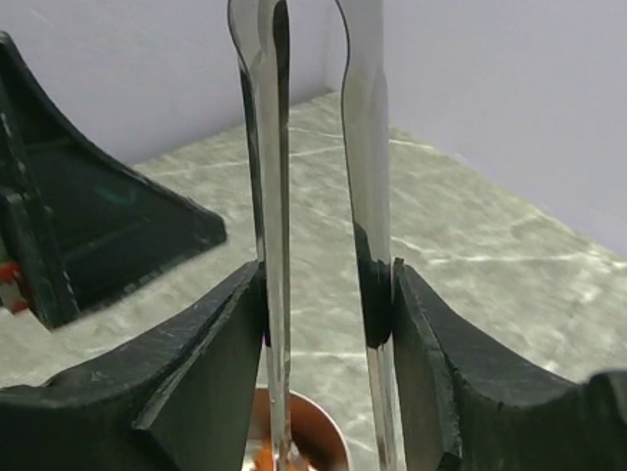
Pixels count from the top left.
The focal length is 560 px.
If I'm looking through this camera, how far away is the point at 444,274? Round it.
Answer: approx. 53 cm
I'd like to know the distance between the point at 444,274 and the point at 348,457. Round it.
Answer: approx. 25 cm
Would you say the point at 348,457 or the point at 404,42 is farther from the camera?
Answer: the point at 404,42
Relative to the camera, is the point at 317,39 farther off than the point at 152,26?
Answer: yep
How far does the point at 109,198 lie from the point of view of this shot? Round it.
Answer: approx. 22 cm
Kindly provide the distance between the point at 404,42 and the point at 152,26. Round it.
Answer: approx. 29 cm
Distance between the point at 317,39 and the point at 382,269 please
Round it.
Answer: approx. 71 cm
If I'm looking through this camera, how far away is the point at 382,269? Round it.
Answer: approx. 12 cm
